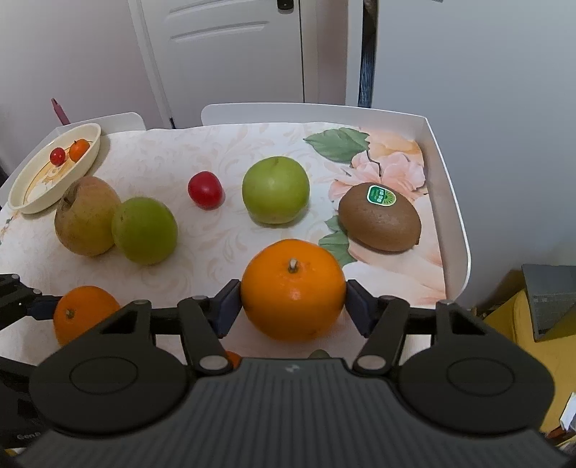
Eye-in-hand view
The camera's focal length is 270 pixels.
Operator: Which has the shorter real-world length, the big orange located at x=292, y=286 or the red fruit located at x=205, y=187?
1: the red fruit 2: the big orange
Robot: 1
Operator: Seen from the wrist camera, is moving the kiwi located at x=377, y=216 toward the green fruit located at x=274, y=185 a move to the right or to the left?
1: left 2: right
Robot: 1
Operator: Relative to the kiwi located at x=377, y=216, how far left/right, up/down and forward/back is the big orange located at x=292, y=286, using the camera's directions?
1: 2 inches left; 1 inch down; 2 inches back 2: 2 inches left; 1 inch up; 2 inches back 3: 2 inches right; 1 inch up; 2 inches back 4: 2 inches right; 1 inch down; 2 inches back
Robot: 1
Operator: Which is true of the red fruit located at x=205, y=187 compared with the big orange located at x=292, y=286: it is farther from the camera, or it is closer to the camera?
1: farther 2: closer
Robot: 1
